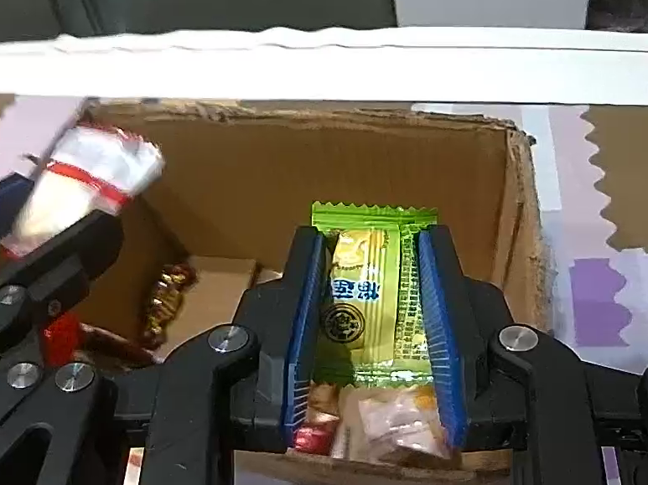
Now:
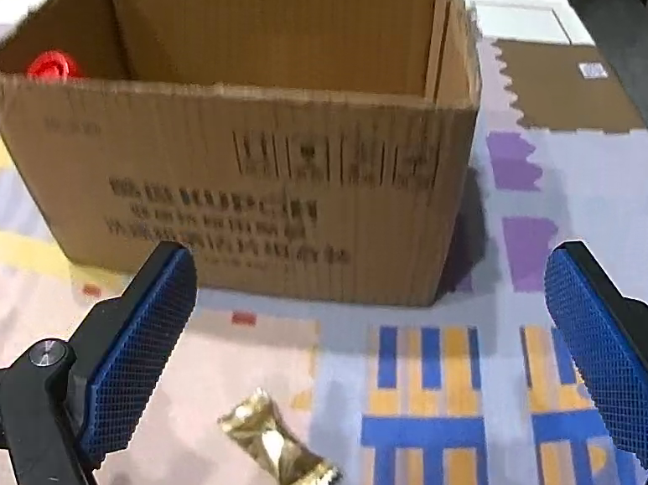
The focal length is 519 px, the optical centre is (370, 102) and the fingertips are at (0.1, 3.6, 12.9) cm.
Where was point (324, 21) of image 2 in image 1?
[367, 186]
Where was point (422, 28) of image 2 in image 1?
[490, 193]
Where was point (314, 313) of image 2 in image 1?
out of view
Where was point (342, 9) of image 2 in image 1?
[388, 175]
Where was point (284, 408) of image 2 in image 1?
out of view
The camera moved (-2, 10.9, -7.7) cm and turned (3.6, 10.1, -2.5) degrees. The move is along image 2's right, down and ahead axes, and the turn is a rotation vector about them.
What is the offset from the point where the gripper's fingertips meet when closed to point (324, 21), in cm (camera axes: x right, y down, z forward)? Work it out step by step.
Match in image 1: (367, 186)
Lens distortion: small
Without the rotation = (367, 186) rotated by (-3.6, -10.1, 2.5) degrees = (269, 219)
Disparity in y = 219 - 21 = 198 px
Pixels from centre = 219 - 102 = 117 px
Depth = (focal length * move down - pixels from centre * move ahead) / disparity = (519 * 10.9 - 117 * (-7.7)) / 198 = (5657.1 - (-900.9)) / 198 = 6558 / 198 = 33.1 cm
Right of the camera = (x - centre x) * depth / focal length = (324 - 370) * 33.1 / 519 = -2.9 cm
Down from the camera = (y - centre y) * depth / focal length = (21 - 102) * 33.1 / 519 = -5.2 cm
From the fingertips = (right, down, depth) - fingertips = (-2.9, -5.2, 33.1) - (0.1, 3.6, 12.9) = (-3.0, -8.8, 20.2) cm
Is that point where the fingertips would close? no
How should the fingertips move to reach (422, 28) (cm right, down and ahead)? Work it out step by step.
Match in image 1: (490, 193)
Lens distortion: small
Without the rotation = (490, 193) rotated by (-3.6, -10.1, 2.5) degrees = (393, 228)
Disparity in y = 228 - 28 = 200 px
Pixels from centre = 228 - 102 = 126 px
Depth = (focal length * move down - pixels from centre * move ahead) / disparity = (519 * 10.9 - 126 * (-7.7)) / 200 = (5657.1 - (-970.2)) / 200 = 6627.3 / 200 = 33.1 cm
Right of the camera = (x - centre x) * depth / focal length = (422 - 370) * 33.1 / 519 = 3.3 cm
Down from the camera = (y - centre y) * depth / focal length = (28 - 102) * 33.1 / 519 = -4.7 cm
From the fingertips = (right, down, depth) - fingertips = (3.3, -4.7, 33.1) - (0.1, 3.6, 12.9) = (3.2, -8.3, 20.2) cm
Is that point where the fingertips would close? no
